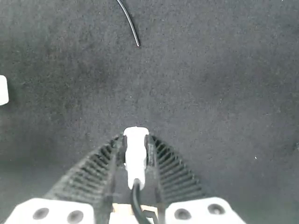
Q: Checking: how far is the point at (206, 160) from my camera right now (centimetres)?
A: 23.8 cm
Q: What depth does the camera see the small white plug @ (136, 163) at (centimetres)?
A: 11.6 cm
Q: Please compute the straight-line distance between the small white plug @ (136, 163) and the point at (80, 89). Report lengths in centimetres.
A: 13.2 cm
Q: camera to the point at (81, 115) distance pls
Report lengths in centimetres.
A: 22.7 cm
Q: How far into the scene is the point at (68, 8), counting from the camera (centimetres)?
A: 20.1 cm
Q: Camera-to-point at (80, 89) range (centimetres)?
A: 22.0 cm
